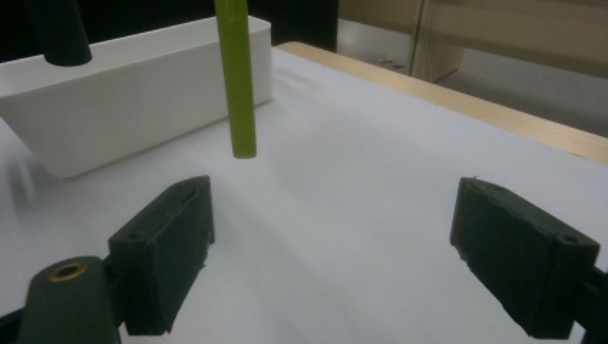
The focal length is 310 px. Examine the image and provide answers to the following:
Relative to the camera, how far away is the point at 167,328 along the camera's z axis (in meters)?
0.07

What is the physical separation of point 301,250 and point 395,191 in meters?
0.10

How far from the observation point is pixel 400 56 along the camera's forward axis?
2.37 m

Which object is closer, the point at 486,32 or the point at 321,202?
the point at 321,202

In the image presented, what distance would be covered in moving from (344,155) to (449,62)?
6.650 feet

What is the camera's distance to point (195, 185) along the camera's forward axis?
0.290 feet

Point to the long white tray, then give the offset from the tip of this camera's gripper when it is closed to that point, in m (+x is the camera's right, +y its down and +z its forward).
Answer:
(129, 92), offset (-0.177, -0.084, 0.188)

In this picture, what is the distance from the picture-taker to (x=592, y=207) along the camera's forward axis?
0.833 feet

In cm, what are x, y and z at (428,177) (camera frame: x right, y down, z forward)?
(11.7, 0.5, 29.2)

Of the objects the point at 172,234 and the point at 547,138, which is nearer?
the point at 172,234

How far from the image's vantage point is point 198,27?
1.350 ft

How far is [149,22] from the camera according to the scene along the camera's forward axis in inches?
26.02

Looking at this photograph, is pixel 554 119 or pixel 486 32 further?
pixel 554 119

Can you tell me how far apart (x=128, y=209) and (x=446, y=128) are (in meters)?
0.34

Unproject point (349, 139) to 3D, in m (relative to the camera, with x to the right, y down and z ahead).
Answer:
(0.050, -0.035, 0.344)

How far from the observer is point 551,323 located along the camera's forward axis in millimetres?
69

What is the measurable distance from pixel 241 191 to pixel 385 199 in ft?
0.42

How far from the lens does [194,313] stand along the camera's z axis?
0.660ft
